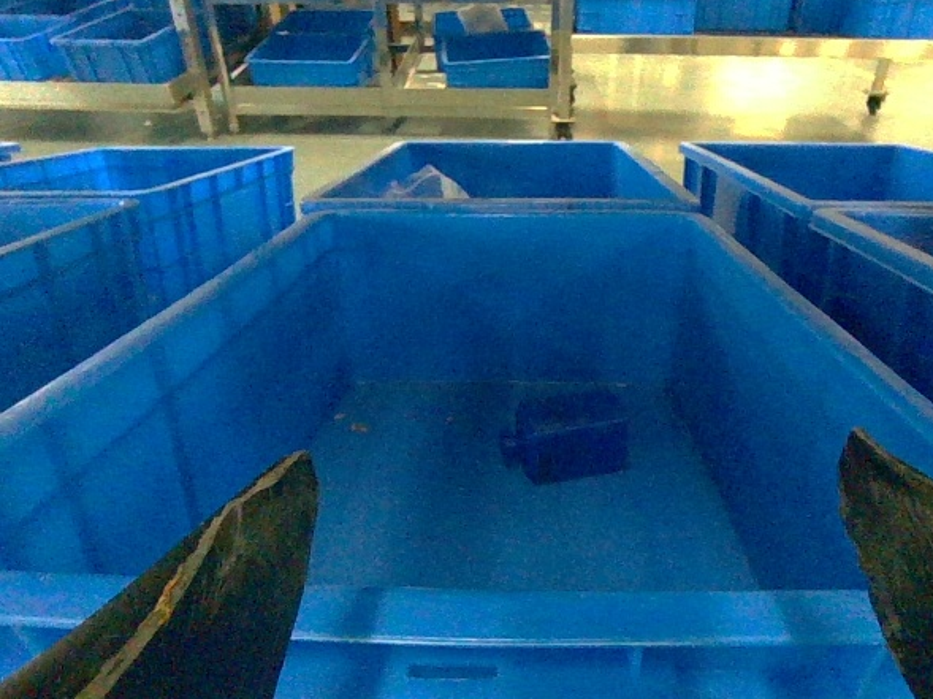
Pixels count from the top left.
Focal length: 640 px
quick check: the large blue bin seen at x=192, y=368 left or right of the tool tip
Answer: left
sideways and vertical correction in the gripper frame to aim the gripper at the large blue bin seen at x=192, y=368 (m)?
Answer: left by 0.166 m, down by 0.101 m
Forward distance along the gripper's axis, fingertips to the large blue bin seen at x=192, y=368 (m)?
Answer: about 0.182 m
